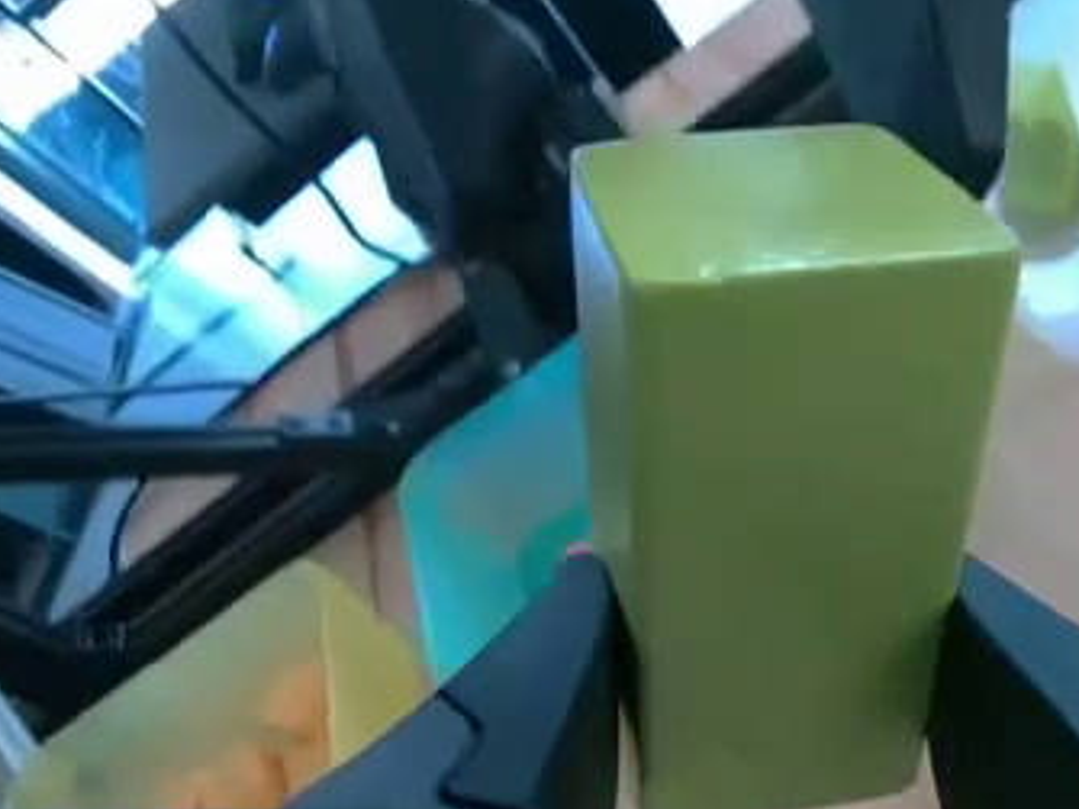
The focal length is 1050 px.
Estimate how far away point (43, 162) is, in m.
3.16
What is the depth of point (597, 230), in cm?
8.0
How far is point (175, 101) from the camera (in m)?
0.95
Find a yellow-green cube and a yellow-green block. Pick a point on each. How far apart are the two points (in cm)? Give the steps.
Yellow-green cube: at (1048, 175), depth ≈ 41.2 cm
Yellow-green block: at (797, 269), depth ≈ 7.3 cm
Offset across the image ≈ 16.7 cm
Depth offset = 41.2 - 7.3 = 33.9 cm
Straight-line distance = √(offset across the image² + depth offset²) = √(16.7² + 33.9²) = 37.8 cm
